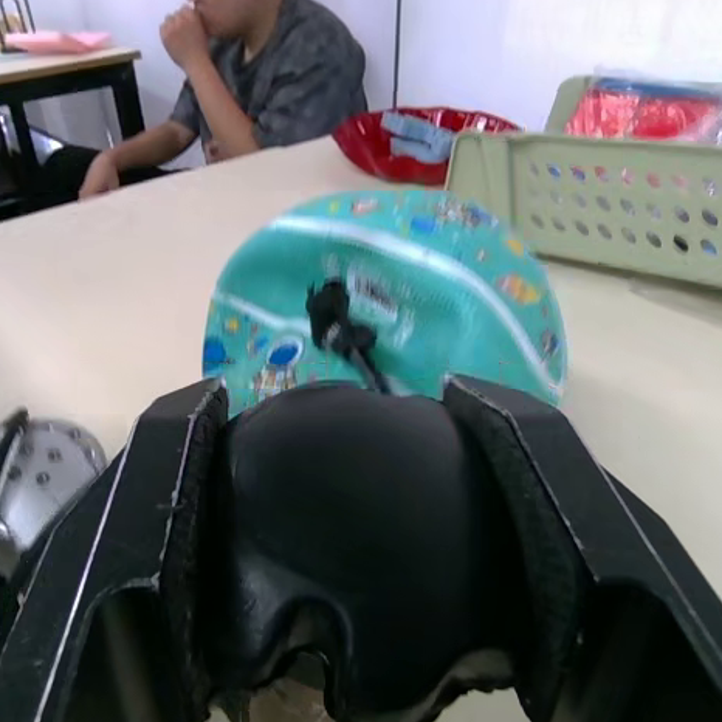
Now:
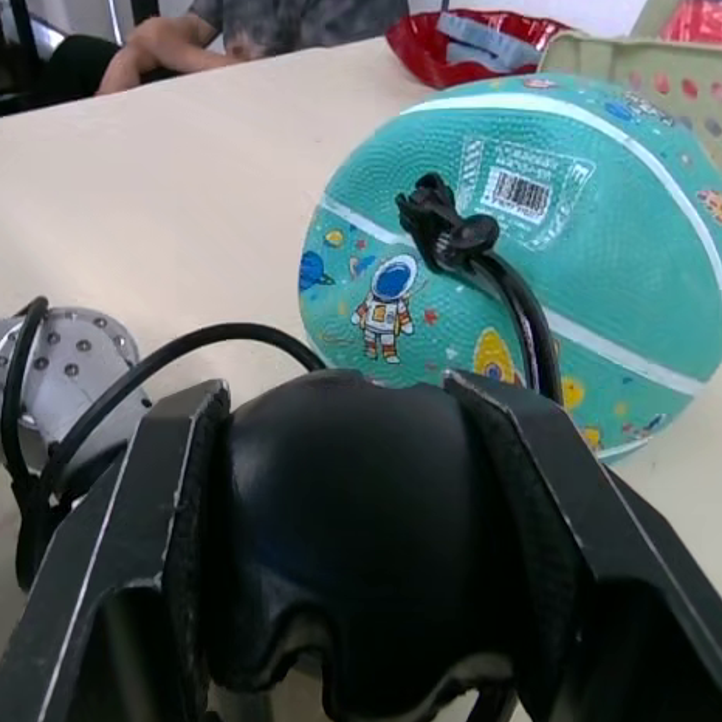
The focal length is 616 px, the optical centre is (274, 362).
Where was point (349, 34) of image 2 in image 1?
[311, 132]
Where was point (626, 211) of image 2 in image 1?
[452, 290]
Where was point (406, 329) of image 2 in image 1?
hidden
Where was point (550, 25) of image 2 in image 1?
[482, 118]
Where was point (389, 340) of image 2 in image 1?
hidden
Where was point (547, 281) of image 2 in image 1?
[397, 351]
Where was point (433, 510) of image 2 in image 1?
on the gripper
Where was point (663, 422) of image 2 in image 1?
hidden
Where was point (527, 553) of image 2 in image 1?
on the gripper
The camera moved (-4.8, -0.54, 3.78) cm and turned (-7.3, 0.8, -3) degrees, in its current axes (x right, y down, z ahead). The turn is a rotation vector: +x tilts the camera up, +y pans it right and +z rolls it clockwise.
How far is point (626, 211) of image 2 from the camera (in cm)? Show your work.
Match in image 1: (452, 290)
Lens distortion: small
Corrected for the turn = (452, 290) rotated by (7.3, -0.8, 3) degrees = (452, 219)
Shift in x = 452 − 626 = -174 px
Pixels from centre = 452 − 274 = 178 px
Depth = (focal length × move right − pixels from centre × move ahead) / shift = (616 × (-4.8) − 178 × 3.78) / (-174) = (-2956.8 − 672.84) / (-174) = -3629.64 / (-174) = 20.9 cm
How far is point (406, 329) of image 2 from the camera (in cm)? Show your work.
Match in image 1: hidden, so can't triangulate
Depth by eye ≈ 24.0 cm
